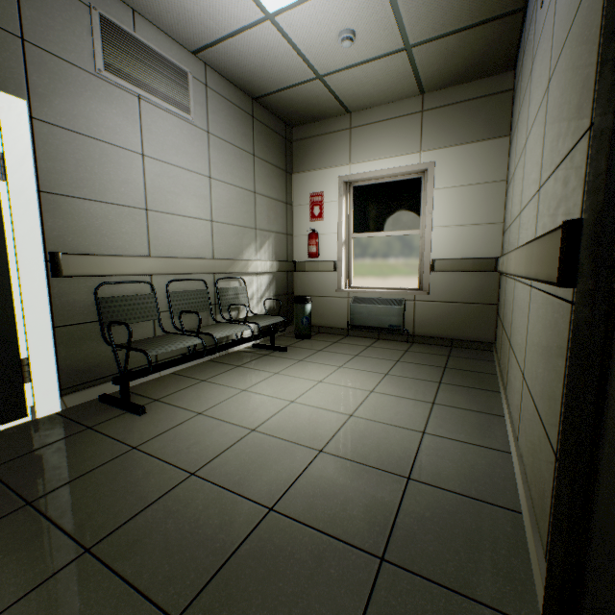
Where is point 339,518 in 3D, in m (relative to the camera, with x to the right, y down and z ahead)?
(0.14, 0.91, 1.32)

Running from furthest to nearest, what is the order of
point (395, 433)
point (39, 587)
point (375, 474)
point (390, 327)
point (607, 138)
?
point (390, 327) → point (395, 433) → point (375, 474) → point (39, 587) → point (607, 138)

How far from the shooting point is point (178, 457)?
1751mm

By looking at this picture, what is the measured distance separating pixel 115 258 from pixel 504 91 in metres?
4.57

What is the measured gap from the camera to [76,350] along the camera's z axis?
2438 mm

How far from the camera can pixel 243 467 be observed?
5.46ft

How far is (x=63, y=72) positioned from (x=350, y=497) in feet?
11.1

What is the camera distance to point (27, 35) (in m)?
2.08

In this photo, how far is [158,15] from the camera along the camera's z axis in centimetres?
272

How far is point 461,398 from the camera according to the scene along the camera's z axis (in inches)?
99.6

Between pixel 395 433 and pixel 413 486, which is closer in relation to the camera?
pixel 413 486

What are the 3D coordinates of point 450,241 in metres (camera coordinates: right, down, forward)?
(1.88, -0.87, 4.04)

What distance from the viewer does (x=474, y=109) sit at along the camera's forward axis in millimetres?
3754

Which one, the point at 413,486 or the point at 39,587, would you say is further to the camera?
the point at 413,486

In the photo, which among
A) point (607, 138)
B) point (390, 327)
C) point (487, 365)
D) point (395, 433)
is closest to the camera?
point (607, 138)

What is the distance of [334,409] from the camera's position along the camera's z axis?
7.66 feet

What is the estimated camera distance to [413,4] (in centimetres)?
262

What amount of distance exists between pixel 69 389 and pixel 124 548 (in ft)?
5.62

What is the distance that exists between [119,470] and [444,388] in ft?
8.13

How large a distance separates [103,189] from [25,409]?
1762 millimetres

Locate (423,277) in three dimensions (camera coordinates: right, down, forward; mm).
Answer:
(1595, -417, 4234)

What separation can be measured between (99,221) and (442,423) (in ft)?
10.1

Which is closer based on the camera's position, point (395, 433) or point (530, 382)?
point (530, 382)
